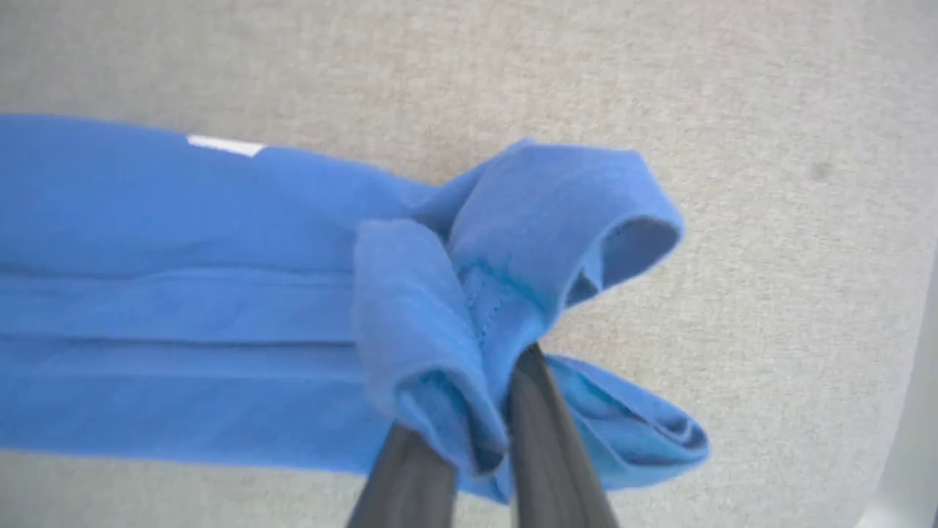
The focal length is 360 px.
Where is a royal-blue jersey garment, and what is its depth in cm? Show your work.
Pixel: (268, 299)
Edge pixels: (325, 469), (341, 160)
Size in the image = sqrt((341 - 325)^2 + (469 - 160)^2) = 309 px
Actual size: about 11.9 cm
Distance from the camera = focal length * actual size / size in the image = 360 * 11.9 / 309 = 13.9 cm
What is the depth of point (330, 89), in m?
0.137
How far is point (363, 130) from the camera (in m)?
0.139
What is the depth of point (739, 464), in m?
0.166
